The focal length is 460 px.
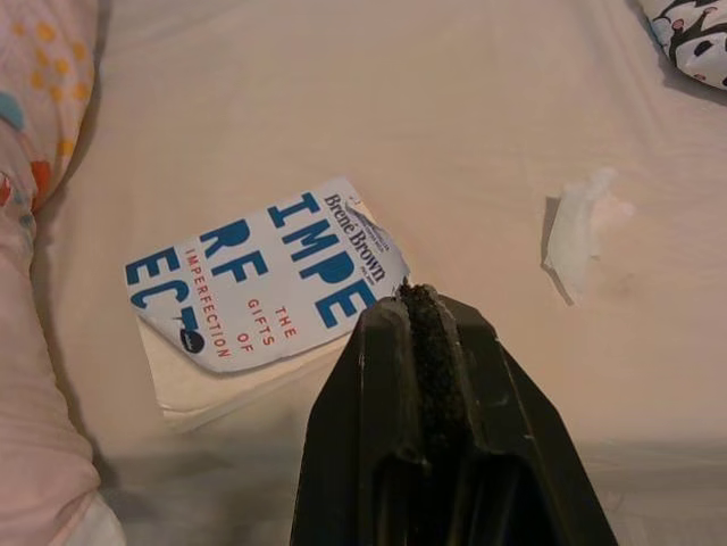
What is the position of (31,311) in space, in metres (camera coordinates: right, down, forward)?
(-0.214, 0.028, 0.300)

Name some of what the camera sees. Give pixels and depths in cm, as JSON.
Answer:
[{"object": "crumpled tissue", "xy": [579, 228], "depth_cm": 35.3}]

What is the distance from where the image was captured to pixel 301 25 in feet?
1.640

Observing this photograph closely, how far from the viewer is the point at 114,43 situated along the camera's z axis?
1.613ft

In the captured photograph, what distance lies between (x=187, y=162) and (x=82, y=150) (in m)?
0.101

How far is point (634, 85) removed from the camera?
1.435ft

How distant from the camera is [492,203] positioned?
38.0 centimetres

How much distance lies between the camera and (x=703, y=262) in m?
0.346

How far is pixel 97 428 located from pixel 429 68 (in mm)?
421

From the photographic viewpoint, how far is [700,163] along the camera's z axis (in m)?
0.391

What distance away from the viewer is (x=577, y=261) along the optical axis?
0.346 meters

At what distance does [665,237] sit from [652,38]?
24.3 cm

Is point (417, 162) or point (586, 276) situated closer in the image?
point (586, 276)

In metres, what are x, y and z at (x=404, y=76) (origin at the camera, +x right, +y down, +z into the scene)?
(0.043, -0.189, 0.456)

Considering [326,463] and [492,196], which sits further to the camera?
[492,196]

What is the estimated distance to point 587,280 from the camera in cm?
34.2

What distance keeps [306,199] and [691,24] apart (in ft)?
1.292

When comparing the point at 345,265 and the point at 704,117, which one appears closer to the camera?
the point at 345,265
